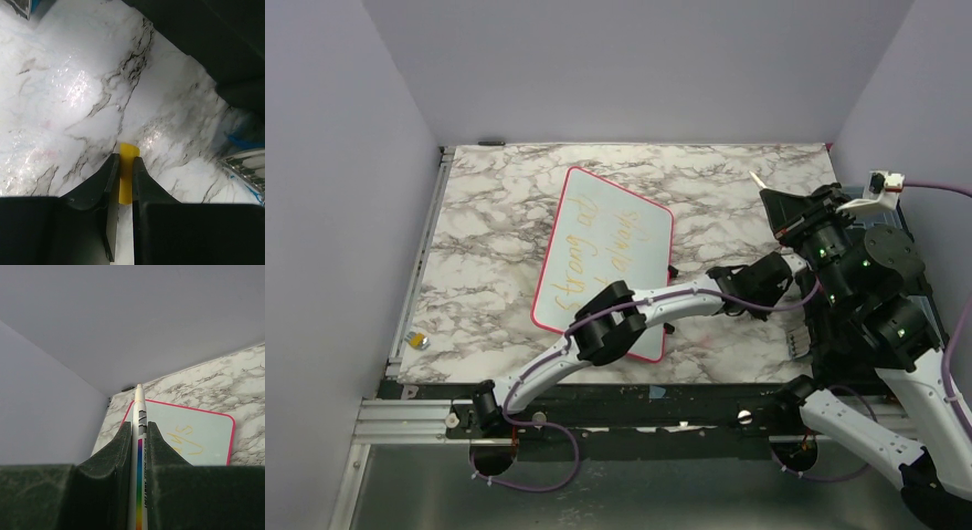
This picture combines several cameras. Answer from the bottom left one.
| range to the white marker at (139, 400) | 16.3 cm. |
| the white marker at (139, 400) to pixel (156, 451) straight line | 7.3 cm. |
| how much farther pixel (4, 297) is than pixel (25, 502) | 76.1 cm. |
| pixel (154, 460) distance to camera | 8.3 cm. |
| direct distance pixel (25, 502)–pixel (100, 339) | 85.1 cm. |
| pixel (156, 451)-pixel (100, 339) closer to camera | Pixel (156, 451). |
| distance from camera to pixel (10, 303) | 80.9 cm. |
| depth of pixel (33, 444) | 84.9 cm. |
